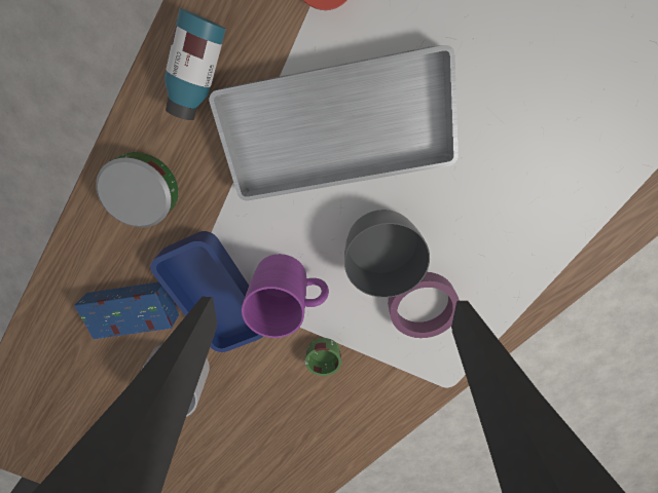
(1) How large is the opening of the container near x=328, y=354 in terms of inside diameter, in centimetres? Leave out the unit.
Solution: 5
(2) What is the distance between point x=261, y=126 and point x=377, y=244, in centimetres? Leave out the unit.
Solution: 21
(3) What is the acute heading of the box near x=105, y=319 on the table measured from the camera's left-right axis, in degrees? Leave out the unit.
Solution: 10
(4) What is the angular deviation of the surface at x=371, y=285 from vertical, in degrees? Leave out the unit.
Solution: 5
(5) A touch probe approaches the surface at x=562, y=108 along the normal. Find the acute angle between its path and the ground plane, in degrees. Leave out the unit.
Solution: 90
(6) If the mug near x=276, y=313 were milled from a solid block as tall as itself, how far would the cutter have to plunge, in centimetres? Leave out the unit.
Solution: 8
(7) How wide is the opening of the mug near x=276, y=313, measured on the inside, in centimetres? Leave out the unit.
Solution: 7
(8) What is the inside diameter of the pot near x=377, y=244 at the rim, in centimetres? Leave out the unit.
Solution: 10
